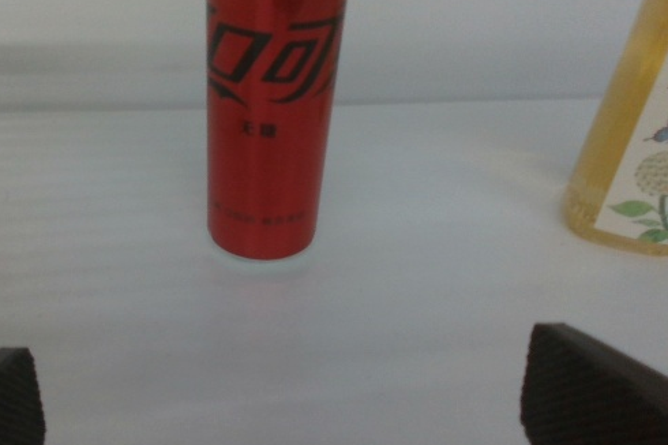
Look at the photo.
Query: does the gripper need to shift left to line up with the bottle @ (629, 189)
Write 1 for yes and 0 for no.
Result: 0
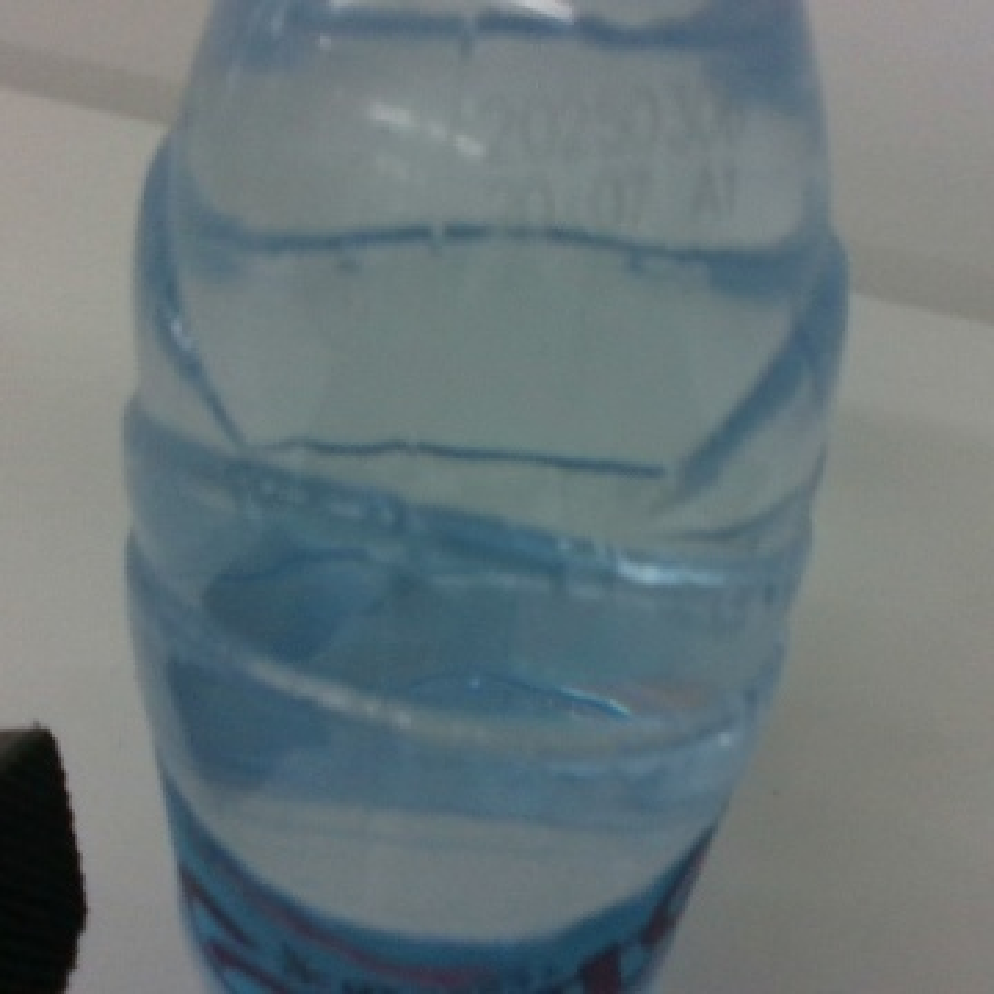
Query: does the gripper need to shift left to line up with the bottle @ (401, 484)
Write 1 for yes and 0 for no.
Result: 1
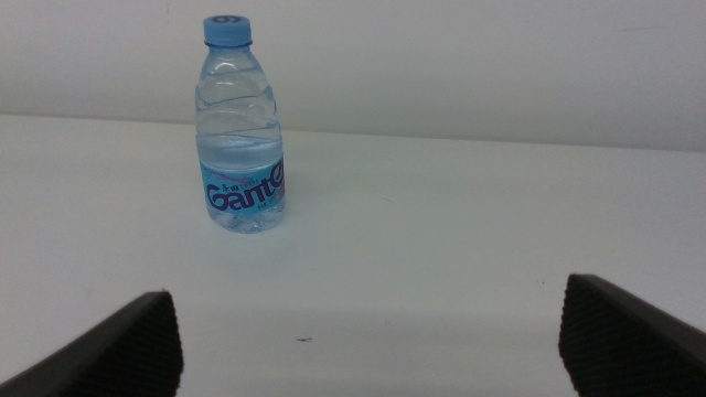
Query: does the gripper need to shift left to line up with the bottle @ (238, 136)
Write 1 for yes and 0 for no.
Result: 1
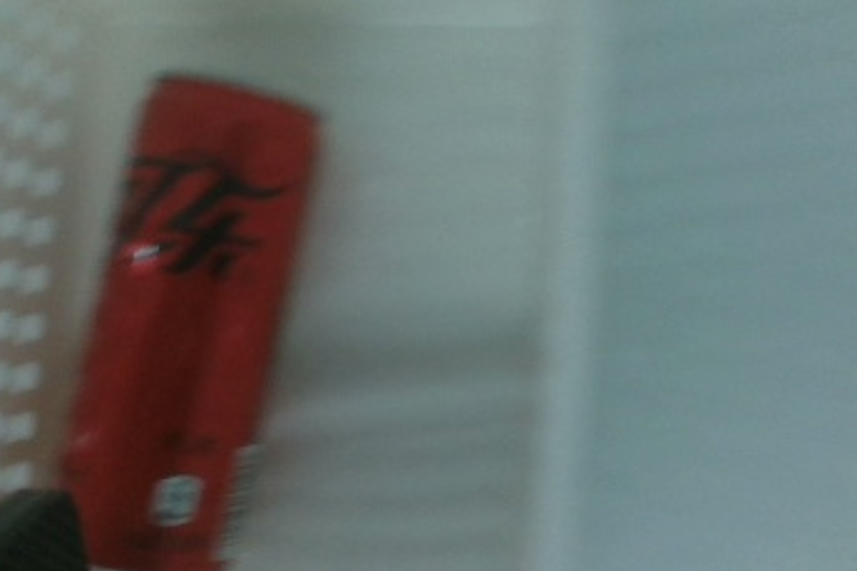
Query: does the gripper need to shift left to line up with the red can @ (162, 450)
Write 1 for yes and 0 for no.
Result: 1
